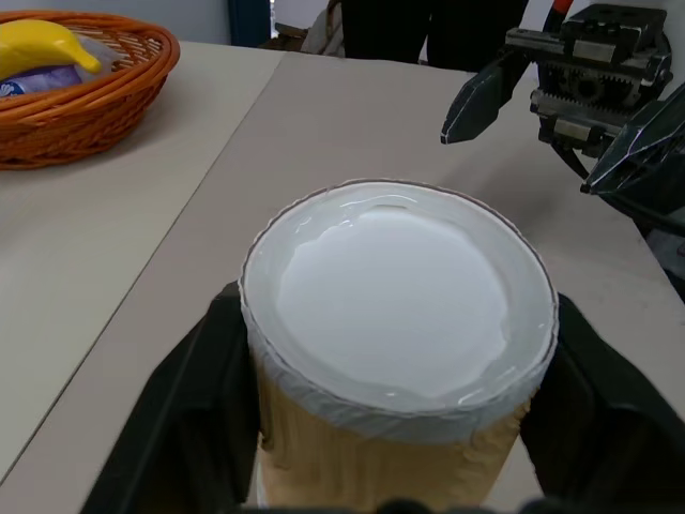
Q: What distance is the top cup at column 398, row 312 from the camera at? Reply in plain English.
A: The top cup at column 398, row 312 sits about 6.8 centimetres away.
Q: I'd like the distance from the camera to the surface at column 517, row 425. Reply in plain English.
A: Roughly 6.9 centimetres from the viewpoint.
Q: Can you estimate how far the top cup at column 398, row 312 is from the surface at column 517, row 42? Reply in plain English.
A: Roughly 19.2 centimetres.
